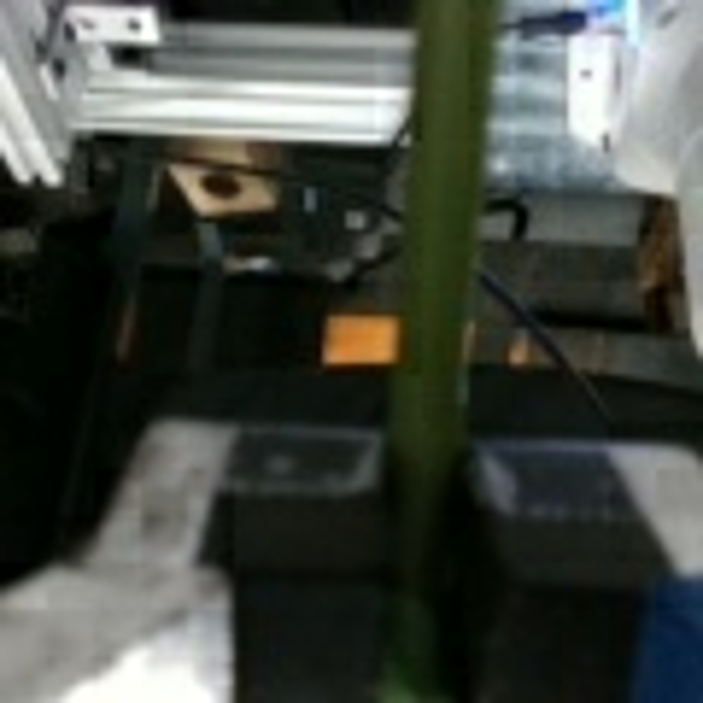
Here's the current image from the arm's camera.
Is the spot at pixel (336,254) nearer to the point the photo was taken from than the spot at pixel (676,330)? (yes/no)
no
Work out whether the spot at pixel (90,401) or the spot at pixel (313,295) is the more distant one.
the spot at pixel (313,295)
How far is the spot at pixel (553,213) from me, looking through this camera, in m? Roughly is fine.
1.9m
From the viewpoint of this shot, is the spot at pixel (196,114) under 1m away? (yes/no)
yes
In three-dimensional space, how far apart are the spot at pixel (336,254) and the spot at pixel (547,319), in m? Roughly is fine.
0.5m
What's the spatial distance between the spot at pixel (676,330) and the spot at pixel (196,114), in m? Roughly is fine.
1.3m
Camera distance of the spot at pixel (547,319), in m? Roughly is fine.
2.1m
